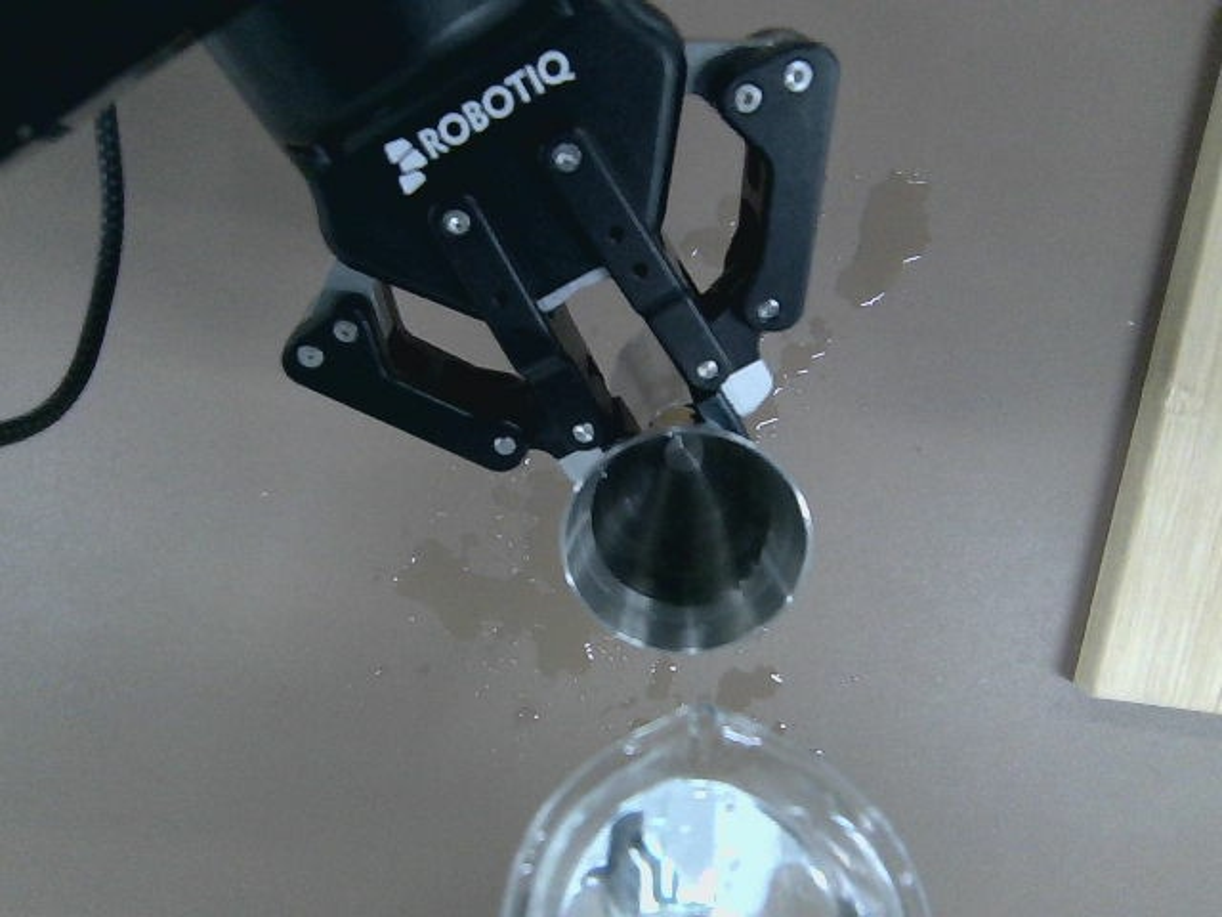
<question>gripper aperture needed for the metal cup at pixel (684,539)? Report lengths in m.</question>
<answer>0.048</answer>
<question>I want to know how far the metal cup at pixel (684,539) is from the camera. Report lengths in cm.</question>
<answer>19.4</answer>
